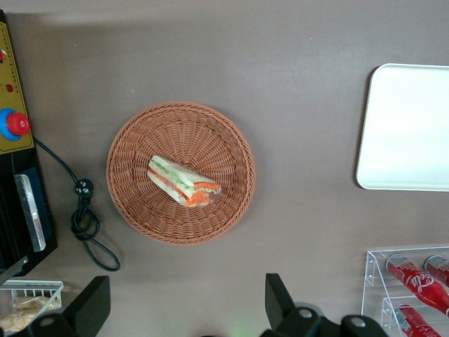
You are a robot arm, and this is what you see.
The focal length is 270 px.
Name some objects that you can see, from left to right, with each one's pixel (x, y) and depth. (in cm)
1. white wire basket: [11, 290]; 64.3 cm
2. packaged bread: [25, 308]; 62.1 cm
3. black toaster oven: [27, 236]; 52.1 cm
4. wrapped sandwich: [189, 189]; 46.8 cm
5. brown wicker basket: [199, 137]; 56.1 cm
6. clear plastic bin: [383, 292]; 68.1 cm
7. white rectangular tray: [405, 143]; 59.1 cm
8. red soda bottle: [421, 283]; 55.9 cm

